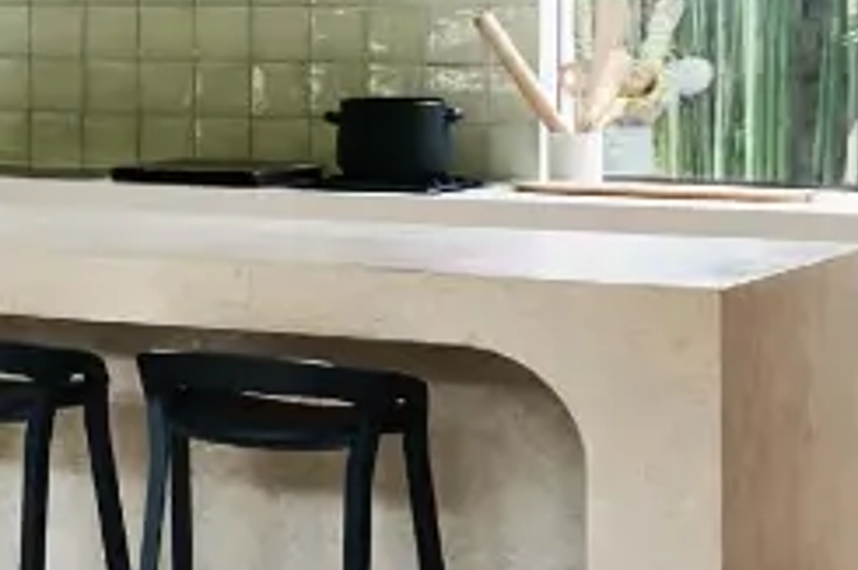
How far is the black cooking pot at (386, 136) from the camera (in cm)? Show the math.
Edge pixels: (328, 118), (460, 118)
True size ~ 29.7 cm
Apparent size = 460 - 328 = 132 px
Focal length ~ 2810 px
Depth = focal length * true size / apparent size = 2810 * 29.7 / 132 = 632.2 cm
